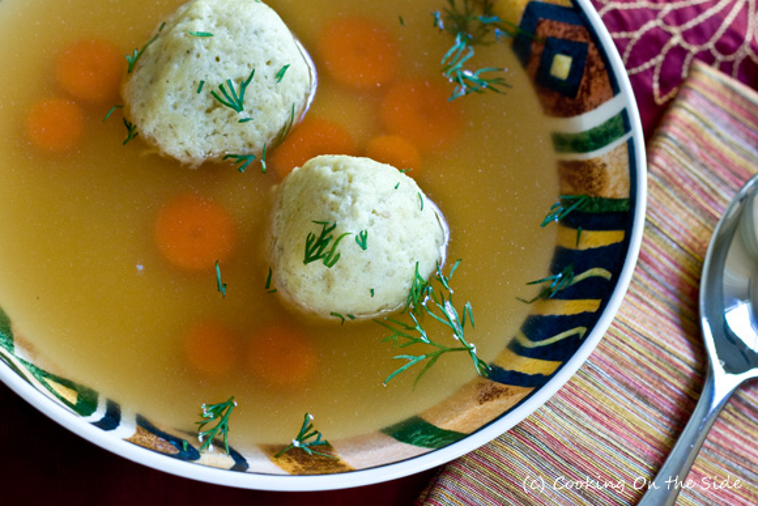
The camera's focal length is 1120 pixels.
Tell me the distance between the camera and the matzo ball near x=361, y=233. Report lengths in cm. about 26.9 centimeters
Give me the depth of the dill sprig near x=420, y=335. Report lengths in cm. about 29.0 centimeters
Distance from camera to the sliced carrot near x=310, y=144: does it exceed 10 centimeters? yes
